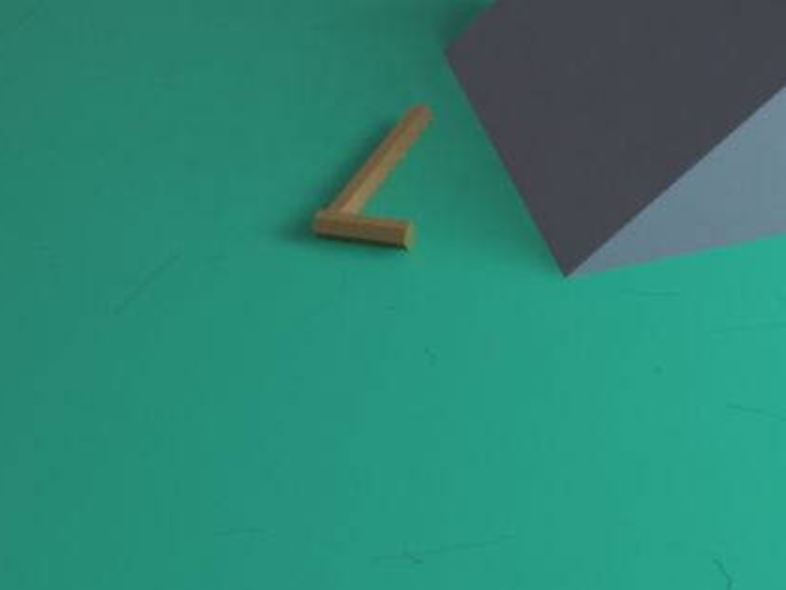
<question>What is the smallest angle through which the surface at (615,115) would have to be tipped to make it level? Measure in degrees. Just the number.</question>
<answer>37</answer>
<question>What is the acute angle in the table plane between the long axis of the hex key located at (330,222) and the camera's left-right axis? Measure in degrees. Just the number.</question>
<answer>67</answer>
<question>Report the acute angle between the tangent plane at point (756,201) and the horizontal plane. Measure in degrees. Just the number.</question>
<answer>90</answer>
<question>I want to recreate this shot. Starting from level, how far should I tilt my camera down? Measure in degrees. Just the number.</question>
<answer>34</answer>
